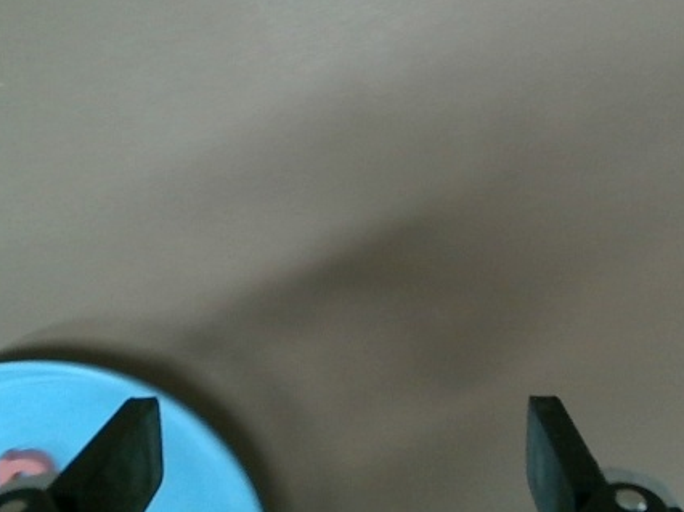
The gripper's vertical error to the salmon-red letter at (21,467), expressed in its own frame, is 8.2 centimeters down.
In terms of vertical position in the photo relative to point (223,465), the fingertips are further up.
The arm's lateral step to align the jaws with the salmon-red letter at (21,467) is 15.7 centimeters to the left.
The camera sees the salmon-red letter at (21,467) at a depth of 28.2 centimeters.
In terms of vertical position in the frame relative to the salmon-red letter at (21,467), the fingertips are further up.
